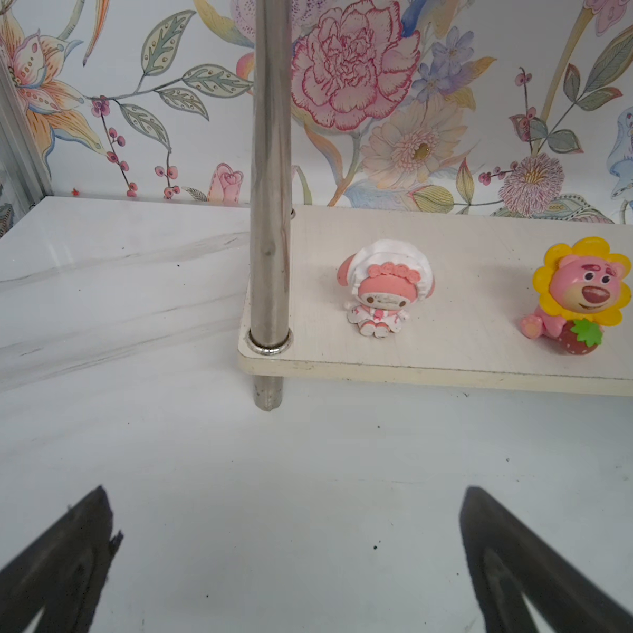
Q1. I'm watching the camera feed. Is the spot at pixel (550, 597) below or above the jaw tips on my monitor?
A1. Below.

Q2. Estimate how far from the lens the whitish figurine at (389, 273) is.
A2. About 20.8 cm.

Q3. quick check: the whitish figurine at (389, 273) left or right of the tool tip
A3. Right.

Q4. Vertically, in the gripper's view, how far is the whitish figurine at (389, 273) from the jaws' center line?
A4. Up by 1.1 cm.

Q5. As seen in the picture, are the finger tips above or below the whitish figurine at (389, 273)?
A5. Below.

